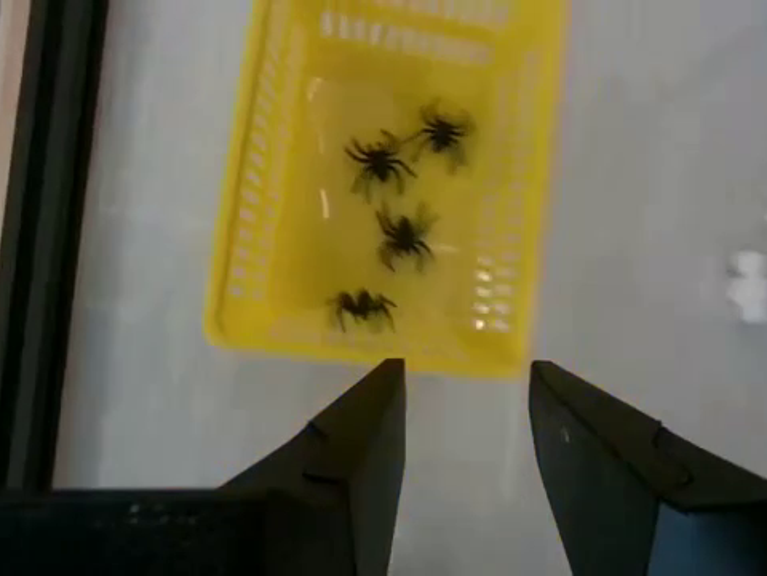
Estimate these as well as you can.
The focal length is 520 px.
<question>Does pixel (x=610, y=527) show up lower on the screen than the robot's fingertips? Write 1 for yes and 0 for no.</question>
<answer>1.</answer>
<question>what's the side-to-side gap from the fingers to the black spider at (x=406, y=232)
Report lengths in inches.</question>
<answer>Close to 0.7 inches left.</answer>
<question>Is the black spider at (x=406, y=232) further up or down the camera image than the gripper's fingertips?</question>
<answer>In the camera image, the black spider at (x=406, y=232) appears further up.</answer>
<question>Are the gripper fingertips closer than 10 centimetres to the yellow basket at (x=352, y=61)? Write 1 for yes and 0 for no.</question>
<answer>0</answer>
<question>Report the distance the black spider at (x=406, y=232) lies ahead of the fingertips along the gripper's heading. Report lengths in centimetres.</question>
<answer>I'd say 13.4 centimetres.</answer>
